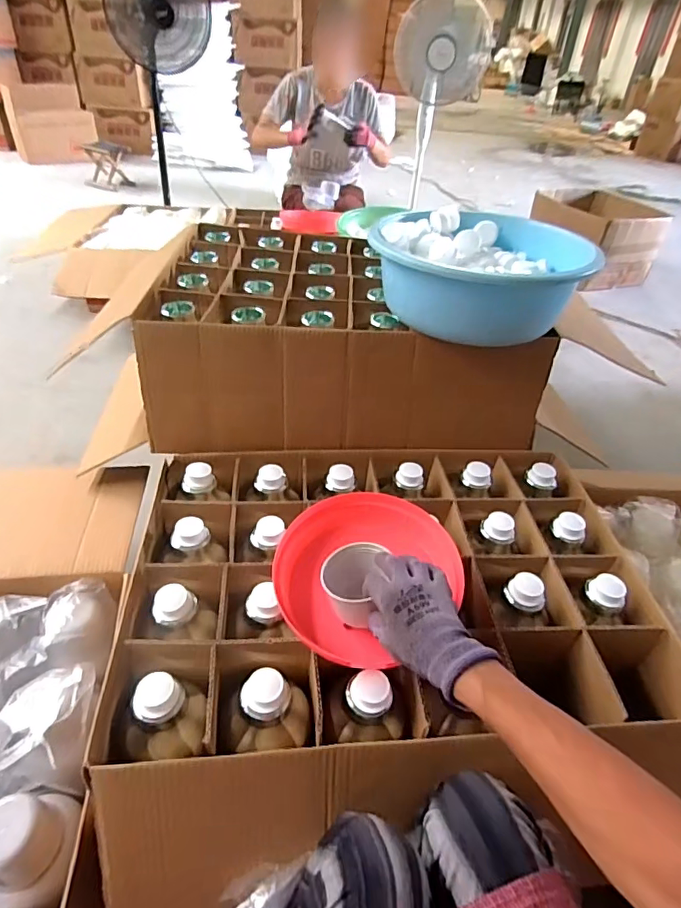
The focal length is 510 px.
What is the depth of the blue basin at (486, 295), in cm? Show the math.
Edge pixels: (369, 246), (605, 261)
Physical size: about 40.7 cm
Size in pixels = sqrt((605 - 369)^2 + (261 - 246)^2) = 236 px
Depth = focal length * physical size / size in pixels = 510 * 40.7 / 236 = 88.0 cm
